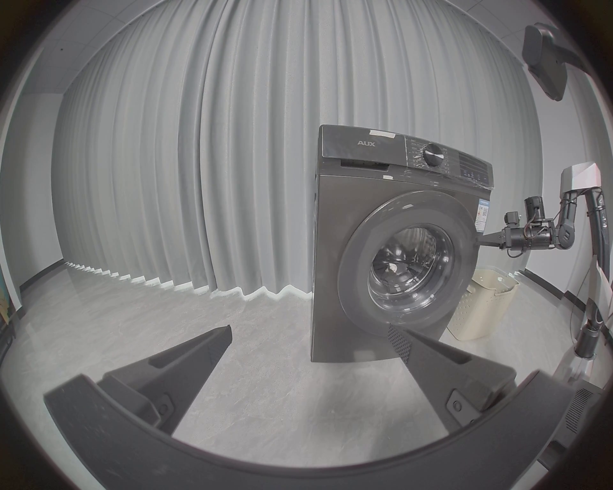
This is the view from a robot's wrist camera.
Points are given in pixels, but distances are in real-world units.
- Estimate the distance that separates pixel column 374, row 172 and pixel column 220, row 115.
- Roughly 37 in.
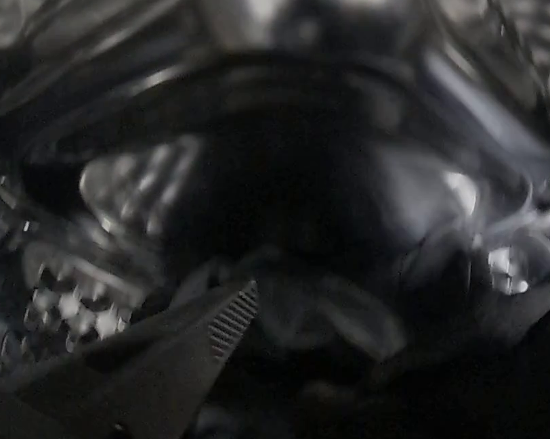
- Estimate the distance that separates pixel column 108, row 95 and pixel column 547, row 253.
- Roughly 12 in.
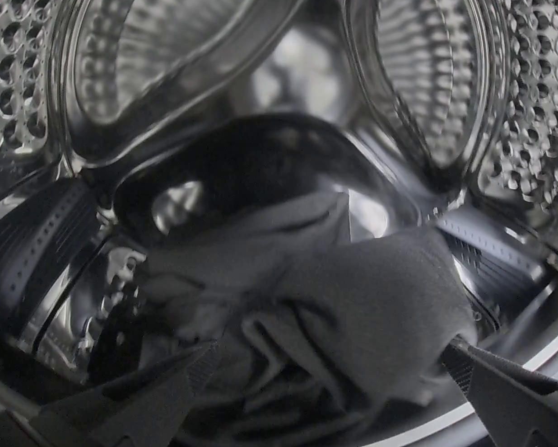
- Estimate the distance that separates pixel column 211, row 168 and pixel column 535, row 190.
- Roughly 13 in.
